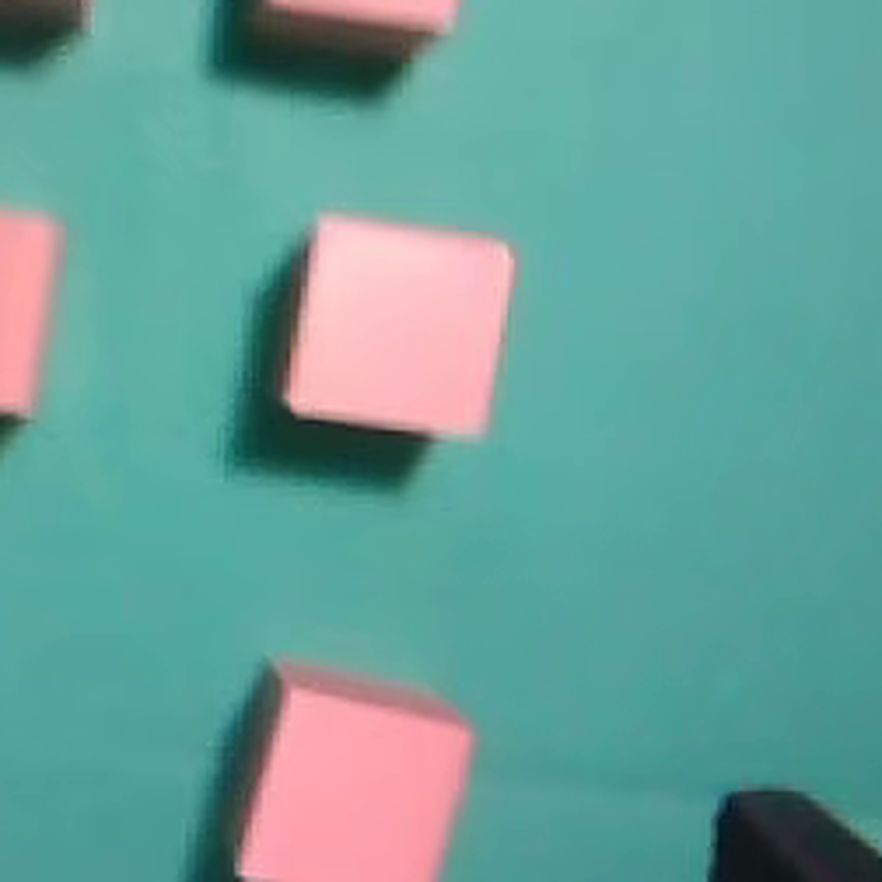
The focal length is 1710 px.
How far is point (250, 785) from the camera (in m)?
0.278
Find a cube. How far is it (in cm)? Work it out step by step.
Location: (362, 768)
Opposite edges: (261, 770), (455, 815)
Size in pixels = sqrt((455 - 261)**2 + (815 - 770)**2) = 199 px
Real size ~ 3.1 cm
Depth = focal length * real size / size in pixels = 1710 * 3.1 / 199 = 26.6 cm
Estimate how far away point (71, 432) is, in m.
0.292
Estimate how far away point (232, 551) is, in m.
0.293
